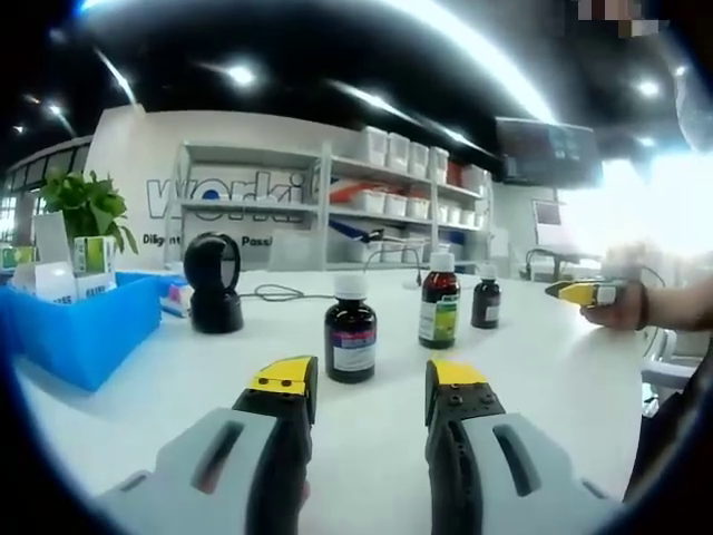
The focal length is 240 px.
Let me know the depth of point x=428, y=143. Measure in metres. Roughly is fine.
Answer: Approx. 2.72 metres.
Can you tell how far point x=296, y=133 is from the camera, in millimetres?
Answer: Approx. 2181 millimetres.
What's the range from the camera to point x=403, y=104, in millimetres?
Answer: Approx. 2347 millimetres.
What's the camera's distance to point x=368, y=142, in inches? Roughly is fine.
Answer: Approx. 83 inches.
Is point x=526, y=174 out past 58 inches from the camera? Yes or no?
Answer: No.
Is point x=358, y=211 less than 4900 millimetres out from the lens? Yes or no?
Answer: Yes.
